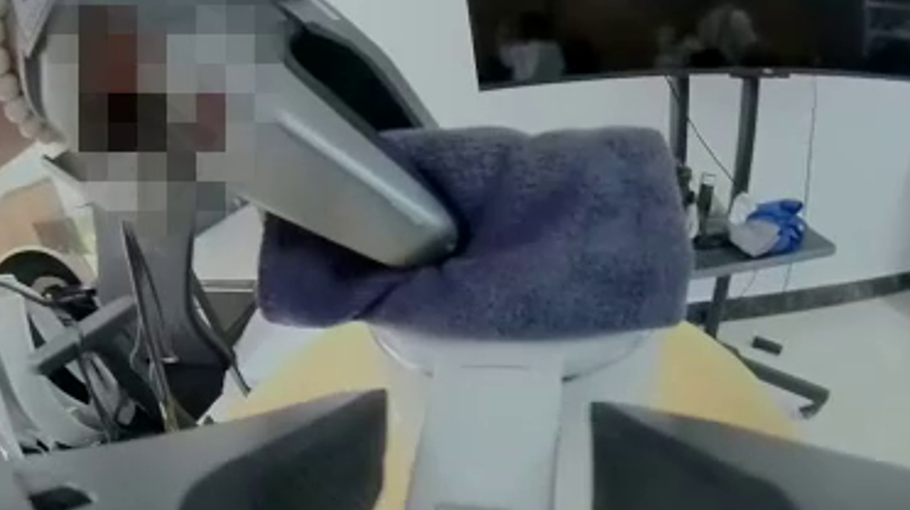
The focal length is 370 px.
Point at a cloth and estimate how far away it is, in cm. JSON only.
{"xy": [572, 219], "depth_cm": 10.6}
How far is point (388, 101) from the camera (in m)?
0.14
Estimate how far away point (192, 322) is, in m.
0.71
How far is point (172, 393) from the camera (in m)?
0.66
